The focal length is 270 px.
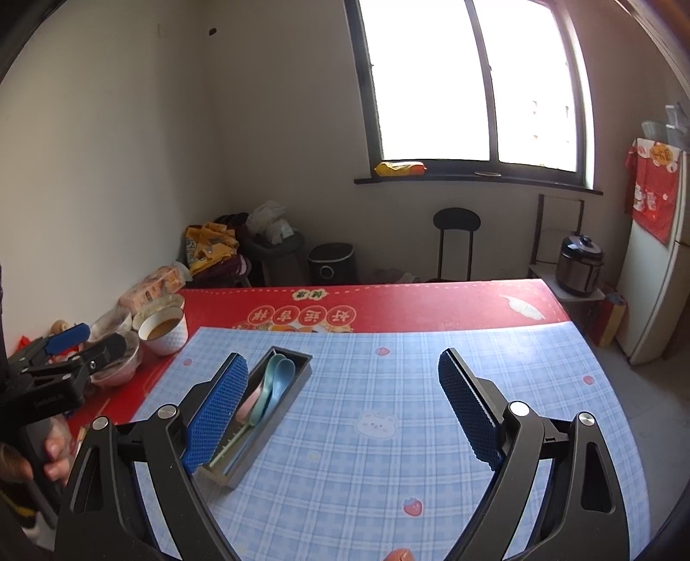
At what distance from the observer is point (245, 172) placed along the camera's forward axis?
1.347 metres

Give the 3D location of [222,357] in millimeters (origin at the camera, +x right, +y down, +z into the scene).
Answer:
(-271, 164, 559)

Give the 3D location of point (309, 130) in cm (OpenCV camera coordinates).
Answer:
(-15.8, -79.8, 119.7)

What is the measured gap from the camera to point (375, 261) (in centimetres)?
146.7

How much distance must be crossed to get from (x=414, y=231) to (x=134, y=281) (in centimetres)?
133.8

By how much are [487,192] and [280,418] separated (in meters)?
1.361

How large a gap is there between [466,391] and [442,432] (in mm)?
339

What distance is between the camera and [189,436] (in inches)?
2.53

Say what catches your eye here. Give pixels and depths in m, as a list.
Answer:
- tray (261, 433): 0.344 m

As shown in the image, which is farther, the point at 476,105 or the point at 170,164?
the point at 476,105

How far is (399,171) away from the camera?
120.7cm

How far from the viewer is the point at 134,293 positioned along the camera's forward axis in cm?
73.4

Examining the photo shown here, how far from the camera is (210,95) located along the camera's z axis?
44.06 inches

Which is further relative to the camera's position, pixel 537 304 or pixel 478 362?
pixel 537 304

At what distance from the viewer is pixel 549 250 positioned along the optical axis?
4.034 ft

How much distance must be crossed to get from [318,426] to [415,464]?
16.7 centimetres

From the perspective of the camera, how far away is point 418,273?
57.16 inches

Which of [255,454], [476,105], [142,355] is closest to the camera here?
[255,454]
